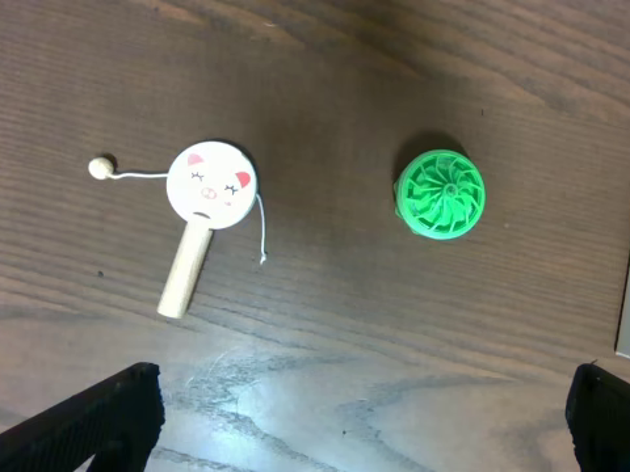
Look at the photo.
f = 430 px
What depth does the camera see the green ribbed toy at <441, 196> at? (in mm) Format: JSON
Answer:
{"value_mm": 241}
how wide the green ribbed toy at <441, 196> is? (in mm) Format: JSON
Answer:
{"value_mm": 51}
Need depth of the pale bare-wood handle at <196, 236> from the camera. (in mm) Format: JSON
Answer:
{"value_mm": 240}
